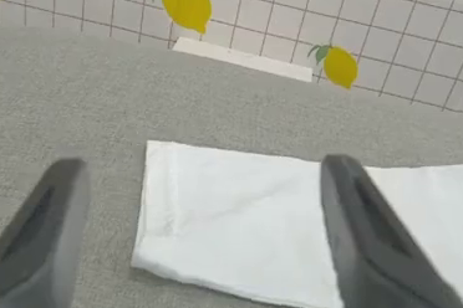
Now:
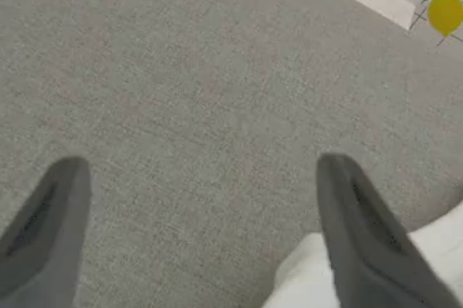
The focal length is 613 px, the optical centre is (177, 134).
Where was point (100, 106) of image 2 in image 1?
out of view
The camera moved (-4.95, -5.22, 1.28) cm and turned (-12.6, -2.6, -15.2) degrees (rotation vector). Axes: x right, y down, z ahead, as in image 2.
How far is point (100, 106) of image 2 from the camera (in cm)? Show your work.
In image 1: out of view, so can't triangulate
Depth by eye ≈ 28.1 cm
